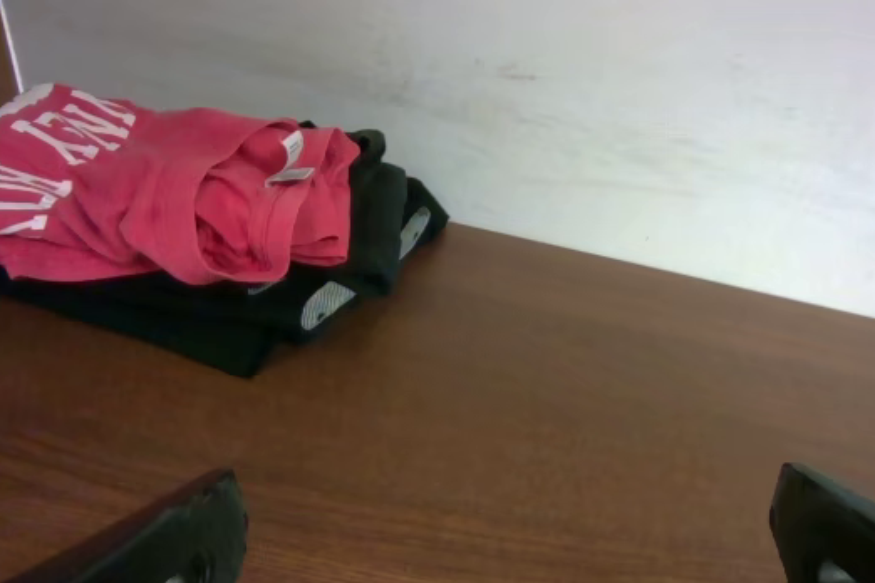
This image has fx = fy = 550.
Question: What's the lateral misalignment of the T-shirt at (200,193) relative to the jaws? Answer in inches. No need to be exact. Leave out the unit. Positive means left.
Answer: 8

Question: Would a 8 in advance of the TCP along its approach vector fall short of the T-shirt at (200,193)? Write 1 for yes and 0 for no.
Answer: 1

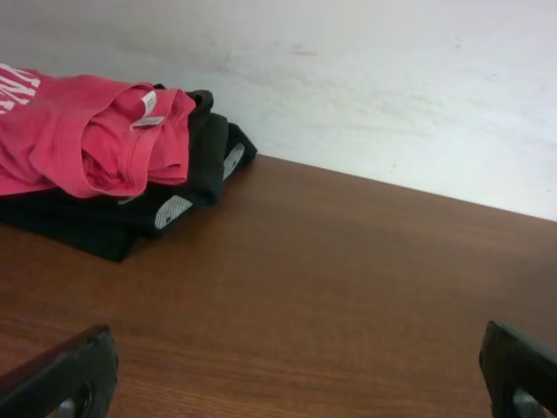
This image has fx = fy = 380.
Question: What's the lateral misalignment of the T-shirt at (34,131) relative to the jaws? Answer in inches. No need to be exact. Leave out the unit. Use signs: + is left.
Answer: 9

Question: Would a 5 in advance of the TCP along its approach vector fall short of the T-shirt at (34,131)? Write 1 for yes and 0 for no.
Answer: 1

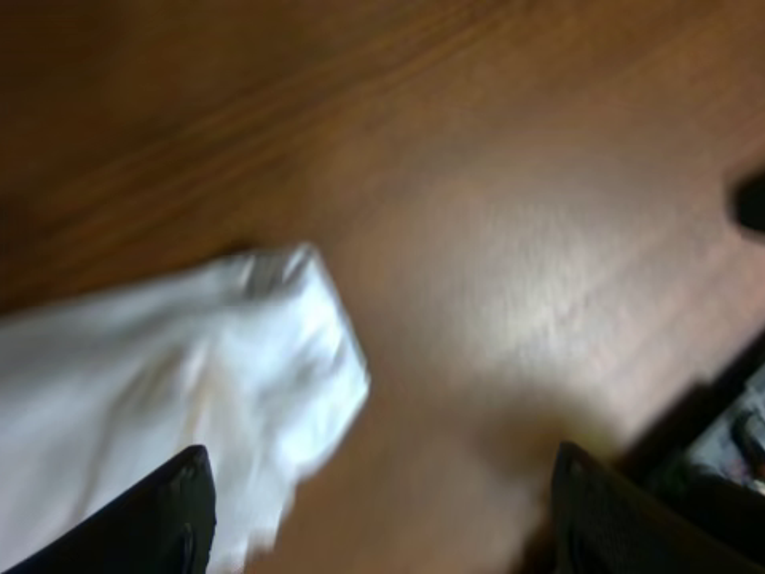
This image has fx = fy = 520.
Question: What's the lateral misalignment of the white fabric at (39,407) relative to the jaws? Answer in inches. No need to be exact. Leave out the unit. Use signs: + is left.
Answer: 6

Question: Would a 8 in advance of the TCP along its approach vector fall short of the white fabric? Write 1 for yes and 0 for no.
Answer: 0

